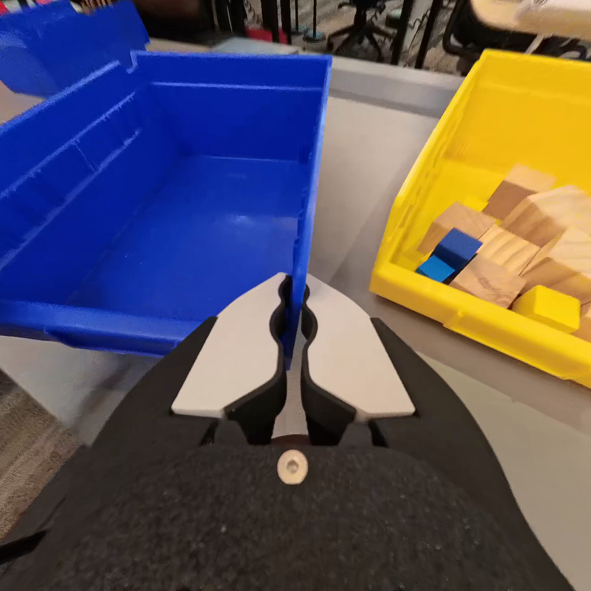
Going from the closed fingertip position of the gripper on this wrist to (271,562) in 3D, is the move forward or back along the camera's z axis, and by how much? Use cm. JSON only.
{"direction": "back", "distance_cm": 10.5}

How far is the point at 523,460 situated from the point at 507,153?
337 mm

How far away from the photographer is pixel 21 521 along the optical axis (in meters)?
0.69

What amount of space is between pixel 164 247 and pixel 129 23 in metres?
0.72

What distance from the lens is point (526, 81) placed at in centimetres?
26.3

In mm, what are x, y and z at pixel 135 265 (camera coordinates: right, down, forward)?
(-148, -28, 230)

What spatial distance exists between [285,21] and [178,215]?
9.683 feet

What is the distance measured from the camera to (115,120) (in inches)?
9.33

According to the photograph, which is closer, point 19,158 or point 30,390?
point 19,158

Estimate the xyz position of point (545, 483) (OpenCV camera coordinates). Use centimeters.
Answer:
(15.9, 11.9, 15.7)

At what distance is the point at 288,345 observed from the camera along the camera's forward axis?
0.13 m

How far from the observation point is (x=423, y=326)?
0.21 metres

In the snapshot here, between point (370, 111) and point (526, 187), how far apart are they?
0.936ft

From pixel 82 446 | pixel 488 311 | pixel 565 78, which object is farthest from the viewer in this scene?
pixel 82 446

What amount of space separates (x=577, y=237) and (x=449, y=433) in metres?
0.21

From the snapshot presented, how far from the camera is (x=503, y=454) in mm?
166

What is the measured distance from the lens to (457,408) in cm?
6.4

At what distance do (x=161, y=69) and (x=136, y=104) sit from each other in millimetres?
47

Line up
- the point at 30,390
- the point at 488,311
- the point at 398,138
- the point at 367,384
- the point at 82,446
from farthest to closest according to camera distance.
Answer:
the point at 82,446
the point at 398,138
the point at 30,390
the point at 488,311
the point at 367,384

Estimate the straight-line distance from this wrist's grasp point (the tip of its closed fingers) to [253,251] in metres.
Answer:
0.11

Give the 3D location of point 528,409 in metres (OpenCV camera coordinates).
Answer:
(0.169, 0.082, 0.179)

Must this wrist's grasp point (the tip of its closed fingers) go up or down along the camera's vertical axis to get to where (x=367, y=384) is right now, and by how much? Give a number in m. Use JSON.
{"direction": "down", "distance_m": 0.035}

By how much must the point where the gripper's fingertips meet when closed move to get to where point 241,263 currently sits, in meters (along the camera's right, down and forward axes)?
(-0.050, -0.020, 0.087)

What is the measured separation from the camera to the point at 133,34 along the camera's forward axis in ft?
1.95

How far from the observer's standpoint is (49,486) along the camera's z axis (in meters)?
0.73

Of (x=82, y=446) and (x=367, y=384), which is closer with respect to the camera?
(x=367, y=384)

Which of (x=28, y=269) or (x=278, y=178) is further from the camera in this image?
(x=278, y=178)
